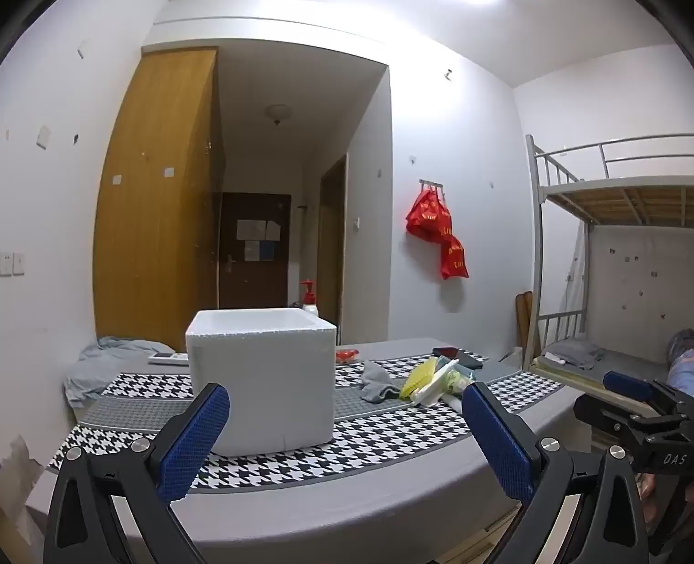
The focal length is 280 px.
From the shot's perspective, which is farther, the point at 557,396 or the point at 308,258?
the point at 308,258

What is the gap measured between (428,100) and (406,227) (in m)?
1.105

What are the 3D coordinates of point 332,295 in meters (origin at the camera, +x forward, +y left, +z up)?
(3.131, 0.165, -0.147)

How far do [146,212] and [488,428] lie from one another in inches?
69.23

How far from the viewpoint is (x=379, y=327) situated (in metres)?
1.864

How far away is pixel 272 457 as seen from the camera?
0.292 m

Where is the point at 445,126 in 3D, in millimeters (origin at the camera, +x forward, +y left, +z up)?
(1850, -756, 1216)

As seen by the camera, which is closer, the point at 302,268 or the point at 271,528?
the point at 271,528

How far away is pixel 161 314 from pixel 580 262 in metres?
3.137

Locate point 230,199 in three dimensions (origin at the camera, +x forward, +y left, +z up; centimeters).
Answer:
(378.2, 170.8, 123.4)

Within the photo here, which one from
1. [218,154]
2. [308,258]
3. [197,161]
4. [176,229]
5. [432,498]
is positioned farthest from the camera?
[308,258]

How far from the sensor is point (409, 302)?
5.884 feet

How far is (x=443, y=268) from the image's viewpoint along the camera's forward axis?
71.66 inches

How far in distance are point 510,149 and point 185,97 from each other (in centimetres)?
271.4

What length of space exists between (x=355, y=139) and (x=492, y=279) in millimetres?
1681

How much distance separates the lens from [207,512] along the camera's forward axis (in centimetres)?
17.7

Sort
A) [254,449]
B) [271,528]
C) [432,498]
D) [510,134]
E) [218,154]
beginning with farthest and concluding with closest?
[218,154], [510,134], [254,449], [432,498], [271,528]

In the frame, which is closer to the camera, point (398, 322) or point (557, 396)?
point (557, 396)

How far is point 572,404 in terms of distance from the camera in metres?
0.379

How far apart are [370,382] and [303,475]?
26.7 cm

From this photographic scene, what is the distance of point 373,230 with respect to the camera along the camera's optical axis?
196.1 cm

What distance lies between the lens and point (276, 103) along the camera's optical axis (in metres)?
2.313

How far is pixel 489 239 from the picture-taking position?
2.055 m
